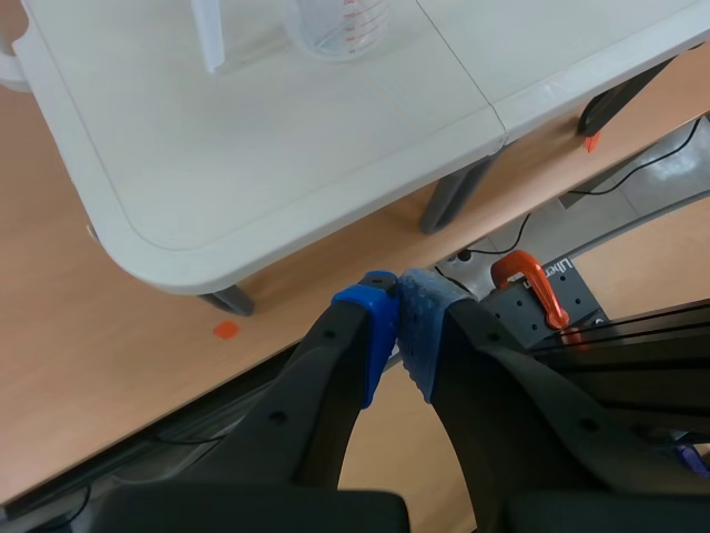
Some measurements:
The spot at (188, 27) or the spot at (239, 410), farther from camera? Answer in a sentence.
Measured from the camera, the farther of the spot at (188, 27) and the spot at (239, 410) is the spot at (239, 410).
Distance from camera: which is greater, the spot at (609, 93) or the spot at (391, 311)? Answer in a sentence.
Comparing the spot at (609, 93) with the spot at (391, 311), the object at greater depth is the spot at (609, 93).
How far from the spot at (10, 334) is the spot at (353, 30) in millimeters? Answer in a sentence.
The segment joining the spot at (353, 30) and the spot at (10, 334) has a length of 485 mm.
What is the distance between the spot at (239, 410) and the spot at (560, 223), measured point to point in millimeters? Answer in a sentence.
From the spot at (239, 410) to the spot at (560, 223) it is 1102 mm.
